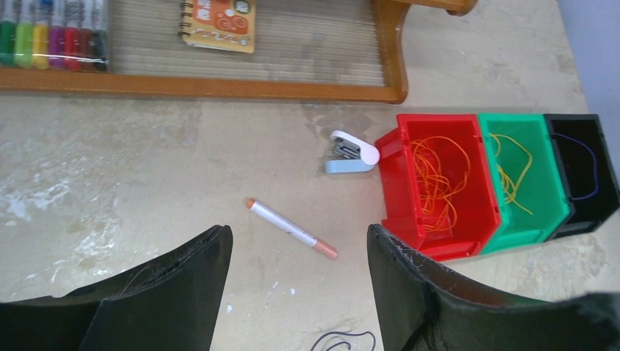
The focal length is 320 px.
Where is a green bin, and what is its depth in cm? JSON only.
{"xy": [526, 228], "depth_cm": 45.9}
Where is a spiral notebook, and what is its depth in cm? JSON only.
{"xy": [218, 22], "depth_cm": 36.7}
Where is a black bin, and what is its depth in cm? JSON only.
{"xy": [575, 131], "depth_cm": 47.7}
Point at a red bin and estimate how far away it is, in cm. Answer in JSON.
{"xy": [450, 235], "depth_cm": 44.1}
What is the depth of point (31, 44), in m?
0.295
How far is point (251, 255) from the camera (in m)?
0.355
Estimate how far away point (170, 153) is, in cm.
34.8
